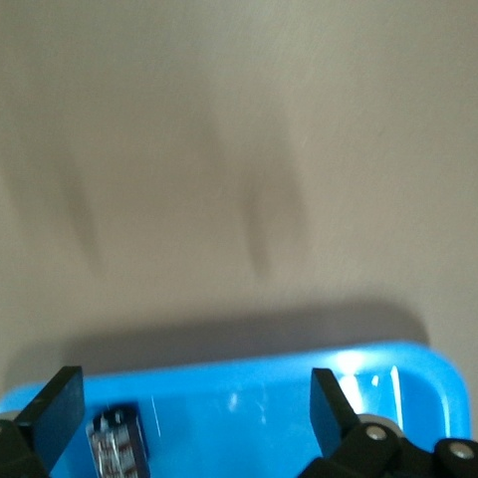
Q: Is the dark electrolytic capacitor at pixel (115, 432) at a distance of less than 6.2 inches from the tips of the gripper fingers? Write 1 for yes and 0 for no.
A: 1
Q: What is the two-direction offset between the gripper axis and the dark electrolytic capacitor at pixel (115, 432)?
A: left: 2.1 inches; down: 2.1 inches
